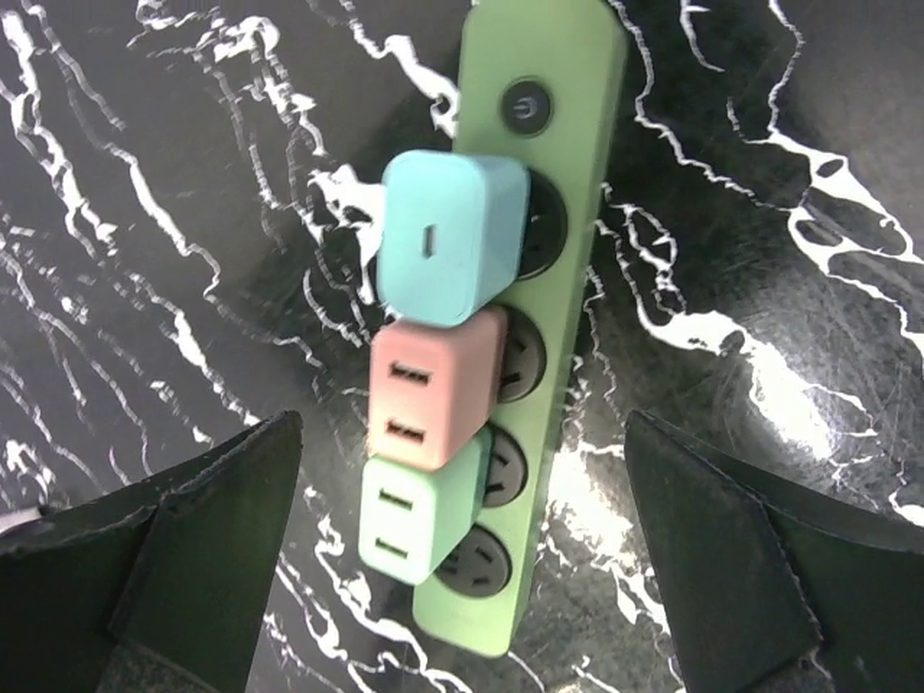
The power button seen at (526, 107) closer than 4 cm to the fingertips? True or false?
false

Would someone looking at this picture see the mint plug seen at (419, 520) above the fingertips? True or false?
False.

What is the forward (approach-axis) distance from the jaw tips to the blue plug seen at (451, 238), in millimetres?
Approx. 30 mm.

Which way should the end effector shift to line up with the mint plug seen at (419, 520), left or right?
Easy: left.

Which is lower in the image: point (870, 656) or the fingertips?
Point (870, 656) is lower in the image.

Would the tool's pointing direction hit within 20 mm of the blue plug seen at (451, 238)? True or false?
false

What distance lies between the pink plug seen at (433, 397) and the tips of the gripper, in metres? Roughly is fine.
0.01 m in a straight line.

